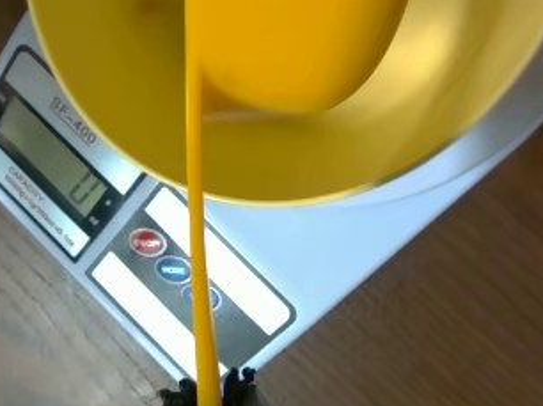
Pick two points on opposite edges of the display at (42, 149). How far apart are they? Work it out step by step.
True size ~ 5.1 cm
Edge pixels: (4, 112), (97, 202)
Size in pixels = sqrt((97 - 4)**2 + (202 - 112)**2) = 129 px
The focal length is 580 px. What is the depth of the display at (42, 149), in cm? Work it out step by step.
Distance = focal length * true size / size in pixels = 580 * 5.1 / 129 = 22.9 cm
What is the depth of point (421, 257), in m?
0.205
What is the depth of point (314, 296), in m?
0.197
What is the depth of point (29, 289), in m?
0.260
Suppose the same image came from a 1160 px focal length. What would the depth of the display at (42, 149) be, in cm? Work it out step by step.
Distance = focal length * true size / size in pixels = 1160 * 5.1 / 129 = 45.9 cm
